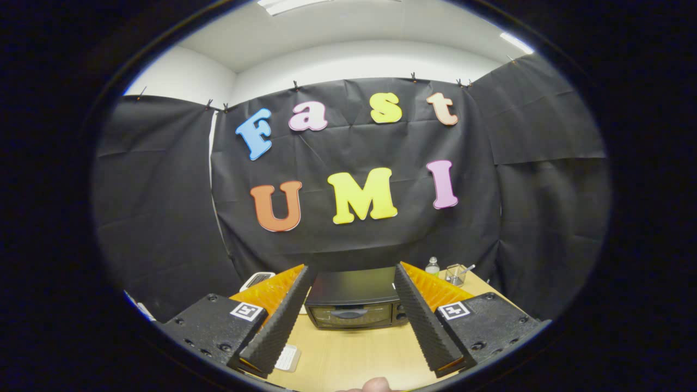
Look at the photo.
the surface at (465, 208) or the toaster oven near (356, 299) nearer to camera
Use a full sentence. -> Out of the surface at (465, 208) and the toaster oven near (356, 299), closest to the camera is the toaster oven near (356, 299).
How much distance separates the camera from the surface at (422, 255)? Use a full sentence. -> The surface at (422, 255) has a depth from the camera of 94.5 centimetres.
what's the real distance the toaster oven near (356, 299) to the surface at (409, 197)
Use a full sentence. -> The actual distance between the toaster oven near (356, 299) and the surface at (409, 197) is close to 69.5 centimetres.
